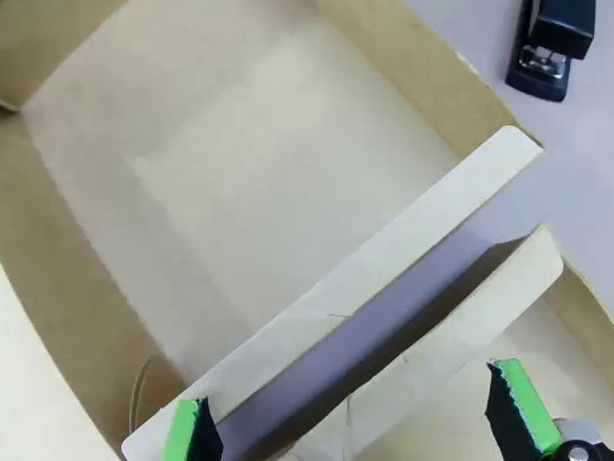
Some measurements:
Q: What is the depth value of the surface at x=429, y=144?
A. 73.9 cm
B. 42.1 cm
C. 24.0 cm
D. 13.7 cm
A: C. 24.0 cm
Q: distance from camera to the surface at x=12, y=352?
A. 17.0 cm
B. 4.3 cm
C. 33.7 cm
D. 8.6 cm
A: A. 17.0 cm
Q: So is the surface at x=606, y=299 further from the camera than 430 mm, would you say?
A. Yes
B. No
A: B. No
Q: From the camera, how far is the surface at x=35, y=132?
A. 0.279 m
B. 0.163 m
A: A. 0.279 m
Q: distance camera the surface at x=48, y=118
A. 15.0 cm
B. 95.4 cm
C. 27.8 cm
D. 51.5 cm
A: C. 27.8 cm
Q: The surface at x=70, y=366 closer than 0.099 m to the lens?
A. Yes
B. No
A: B. No
